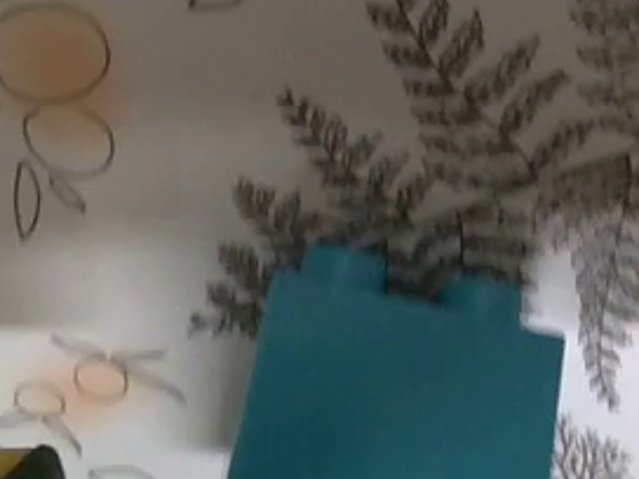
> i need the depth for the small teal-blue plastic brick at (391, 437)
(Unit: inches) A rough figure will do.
About 4 in.
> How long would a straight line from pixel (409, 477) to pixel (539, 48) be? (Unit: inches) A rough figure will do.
About 2 in.
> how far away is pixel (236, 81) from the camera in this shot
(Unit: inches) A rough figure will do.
About 4 in.
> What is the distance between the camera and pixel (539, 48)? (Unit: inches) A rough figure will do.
About 4 in.
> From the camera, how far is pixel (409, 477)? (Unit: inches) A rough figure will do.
About 4 in.
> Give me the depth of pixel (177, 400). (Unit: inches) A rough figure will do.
About 5 in.
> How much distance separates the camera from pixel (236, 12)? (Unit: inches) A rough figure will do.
About 4 in.
